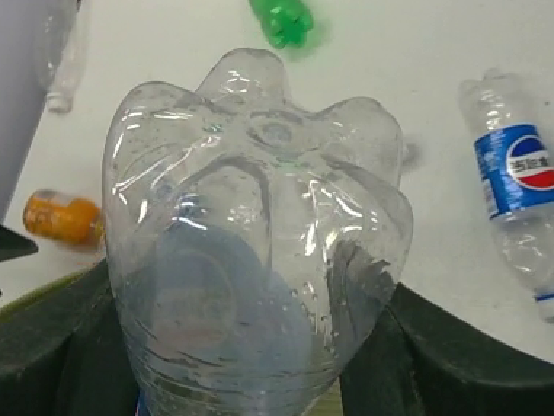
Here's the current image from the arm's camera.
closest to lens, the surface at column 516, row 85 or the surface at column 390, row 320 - The surface at column 390, row 320.
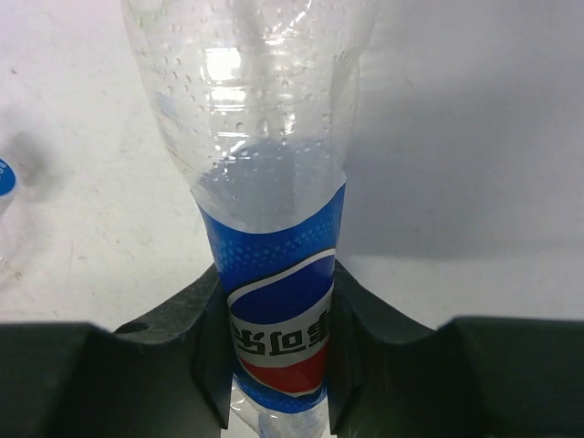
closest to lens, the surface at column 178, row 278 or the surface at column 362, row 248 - The surface at column 362, row 248.
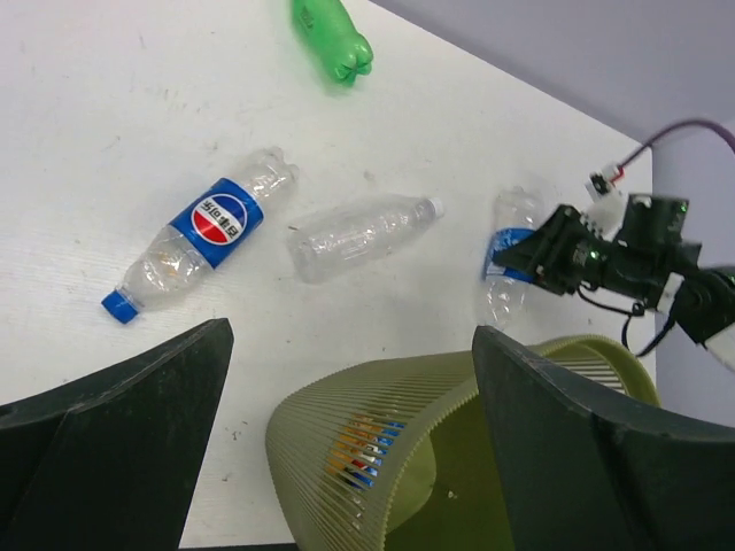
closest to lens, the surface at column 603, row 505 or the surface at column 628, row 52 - The surface at column 603, row 505.
